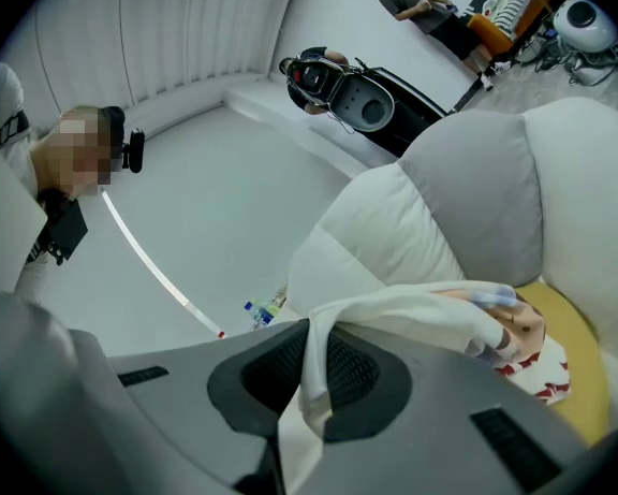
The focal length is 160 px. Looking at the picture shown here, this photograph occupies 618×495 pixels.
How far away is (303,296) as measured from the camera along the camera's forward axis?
17.28 inches

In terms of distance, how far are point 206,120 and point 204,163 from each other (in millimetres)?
898

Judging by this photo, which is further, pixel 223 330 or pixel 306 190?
pixel 306 190

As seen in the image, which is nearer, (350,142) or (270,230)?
(270,230)

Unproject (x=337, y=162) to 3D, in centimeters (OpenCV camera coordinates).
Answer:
(32.5, -97.2, 170.3)

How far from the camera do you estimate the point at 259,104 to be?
5.203 ft

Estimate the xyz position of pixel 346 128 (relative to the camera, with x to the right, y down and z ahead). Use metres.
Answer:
(0.494, -1.601, 1.836)

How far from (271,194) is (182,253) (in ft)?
2.785

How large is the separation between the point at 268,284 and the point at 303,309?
70.2 cm

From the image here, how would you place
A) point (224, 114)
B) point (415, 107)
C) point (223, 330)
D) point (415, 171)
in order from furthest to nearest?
point (224, 114) > point (415, 107) > point (223, 330) > point (415, 171)

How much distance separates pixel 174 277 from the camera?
0.902m

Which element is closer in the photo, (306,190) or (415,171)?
(415,171)

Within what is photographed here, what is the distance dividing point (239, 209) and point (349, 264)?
111.3 cm

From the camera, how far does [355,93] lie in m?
0.864

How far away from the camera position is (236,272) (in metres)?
1.050

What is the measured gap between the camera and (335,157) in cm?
166.8

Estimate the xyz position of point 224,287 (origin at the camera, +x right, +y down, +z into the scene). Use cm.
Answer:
(-55.2, 26.4, 99.1)

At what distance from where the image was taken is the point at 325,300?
394mm

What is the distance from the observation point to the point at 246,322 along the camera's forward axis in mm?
953

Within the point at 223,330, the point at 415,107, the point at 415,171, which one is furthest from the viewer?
the point at 415,107

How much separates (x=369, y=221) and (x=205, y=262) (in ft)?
3.553

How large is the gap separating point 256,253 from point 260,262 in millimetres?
68

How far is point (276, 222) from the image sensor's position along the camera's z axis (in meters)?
1.275
